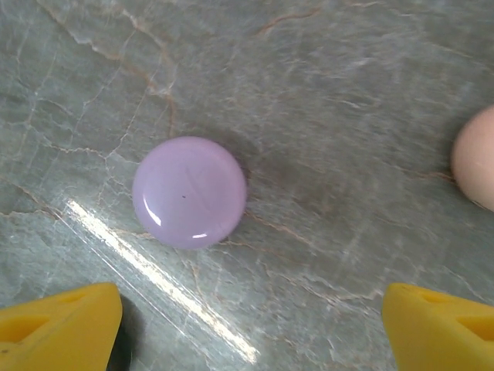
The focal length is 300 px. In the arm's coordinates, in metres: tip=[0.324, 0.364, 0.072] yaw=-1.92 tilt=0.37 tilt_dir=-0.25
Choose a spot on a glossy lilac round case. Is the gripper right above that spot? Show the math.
Glossy lilac round case: at (190, 192)
Where the gripper would land: (255, 246)
Offset right in the picture: about -0.026 m
Offset up in the picture: about 0.029 m
Picture right, in the arm's axes = (cos(yaw), sin(yaw)) = (cos(-1.92), sin(-1.92)) = (-0.342, -0.940)
Picture up, in the arm's axes = (-sin(yaw), cos(yaw)) = (0.940, -0.342)
Move = offset right * picture right + offset up * picture up = -0.026 * (-0.342, -0.940) + 0.029 * (0.940, -0.342) = (0.036, 0.015) m
New position = tip + move = (0.324, 0.364) + (0.036, 0.015) = (0.360, 0.379) m
Length of the move = sqrt(0.036^2 + 0.015^2) = 0.039 m
Lined up (within 0.02 m)? 0.039 >= 0.02, so no
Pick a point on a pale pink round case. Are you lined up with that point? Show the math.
Pale pink round case: at (475, 158)
Where the gripper would land: (255, 246)
Offset right in the picture: about 0.092 m
Offset up in the picture: about 0.042 m
Picture right, in the arm's axes = (cos(yaw), sin(yaw)) = (cos(-1.92), sin(-1.92)) = (-0.342, -0.940)
Picture up, in the arm's axes = (-sin(yaw), cos(yaw)) = (0.940, -0.342)
Move = offset right * picture right + offset up * picture up = 0.092 * (-0.342, -0.940) + 0.042 * (0.940, -0.342) = (0.008, -0.101) m
New position = tip + move = (0.324, 0.364) + (0.008, -0.101) = (0.332, 0.263) m
Length of the move = sqrt(0.008^2 + (-0.101)^2) = 0.101 m
Lined up (within 0.02 m)? 0.101 >= 0.02, so no
